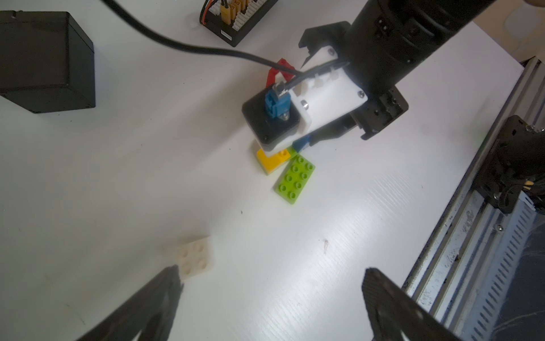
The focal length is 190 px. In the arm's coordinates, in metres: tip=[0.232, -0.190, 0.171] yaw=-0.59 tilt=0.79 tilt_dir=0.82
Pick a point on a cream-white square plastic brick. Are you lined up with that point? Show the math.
Cream-white square plastic brick: pixel (194, 252)
Where the gripper would land if lowered vertically: (252, 250)
Offset right in the image ~ -0.063 m
Offset up in the image ~ 0.002 m
Image right, in the arm's axes = (cos(yaw), sin(yaw)) = (cos(-0.59), sin(-0.59)) = (0.831, -0.556)
Image up, in the arm's axes = (-sin(yaw), cos(yaw)) = (0.556, 0.831)
Move = offset right * image right + offset up * image up = -0.063 * (0.831, -0.556) + 0.002 * (0.556, 0.831) = (-0.051, 0.037) m
Goal = tip + move = (0.232, -0.190) + (-0.051, 0.037) = (0.181, -0.153) m
Length of the move = sqrt((-0.051)**2 + 0.037**2) = 0.063 m
Lined up (within 0.02 m)? 0.063 >= 0.02, so no
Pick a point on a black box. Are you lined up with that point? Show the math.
Black box: pixel (46, 46)
Where the gripper would land if lowered vertically: (252, 250)
Offset right in the image ~ -0.243 m
Offset up in the image ~ 0.210 m
Image right, in the arm's axes = (cos(yaw), sin(yaw)) = (cos(-0.59), sin(-0.59)) = (0.831, -0.556)
Image up, in the arm's axes = (-sin(yaw), cos(yaw)) = (0.556, 0.831)
Move = offset right * image right + offset up * image up = -0.243 * (0.831, -0.556) + 0.210 * (0.556, 0.831) = (-0.085, 0.310) m
Goal = tip + move = (0.232, -0.190) + (-0.085, 0.310) = (0.147, 0.120) m
Length of the move = sqrt((-0.085)**2 + 0.310**2) = 0.321 m
Lined up (within 0.02 m)? 0.321 >= 0.02, so no
